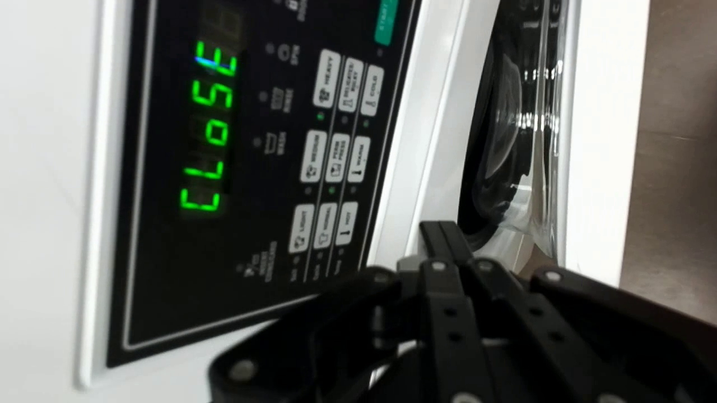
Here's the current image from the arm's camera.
<question>Camera-to-keys near (336, 157) range? A rough figure will do. Reply in plain English.</question>
<answer>Around 20 centimeters.</answer>
<question>Find how much deeper the surface at (357, 224) is than the white washing machine near (54, 168) in this image. A rough figure will do. Reply in plain English.</question>
<answer>Estimated 11 centimeters.</answer>
<question>How far is the surface at (497, 364) from me, looking through this camera? A rough figure will do. Reply in plain English.</question>
<answer>The surface at (497, 364) sits about 9 centimeters away.</answer>
<question>between the surface at (339, 202) and the black panel near (173, 290) which is further from camera
Reply in plain English.</question>
<answer>The surface at (339, 202) is more distant.</answer>
<question>Can you tell me whether the surface at (28, 366) or the surface at (242, 360) is closer to the camera? Reply in plain English.</question>
<answer>The surface at (242, 360) sits closer.</answer>
